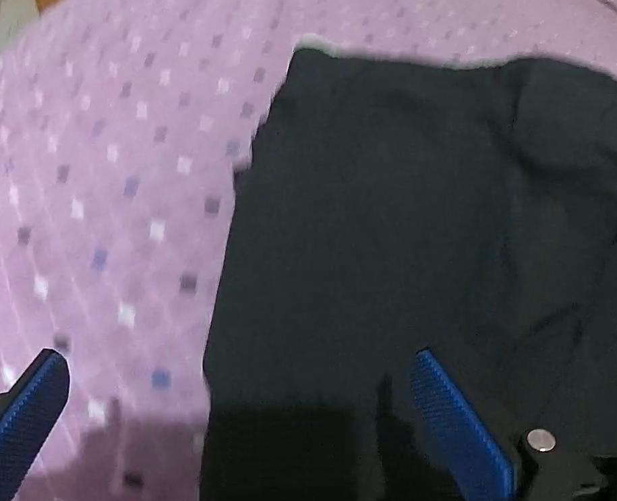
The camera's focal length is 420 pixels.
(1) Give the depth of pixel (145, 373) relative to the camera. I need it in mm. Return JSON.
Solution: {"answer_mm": 165}
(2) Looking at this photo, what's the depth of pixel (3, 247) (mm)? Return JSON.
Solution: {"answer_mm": 187}
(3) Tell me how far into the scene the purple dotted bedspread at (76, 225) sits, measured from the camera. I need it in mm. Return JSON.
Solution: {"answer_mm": 204}
